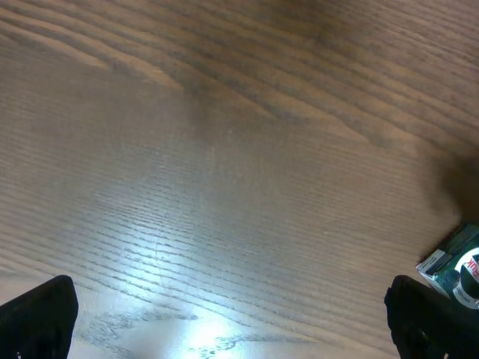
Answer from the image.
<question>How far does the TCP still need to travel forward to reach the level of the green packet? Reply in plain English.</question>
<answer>Close to 131 mm.</answer>
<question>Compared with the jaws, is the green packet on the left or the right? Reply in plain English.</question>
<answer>The green packet? right.</answer>
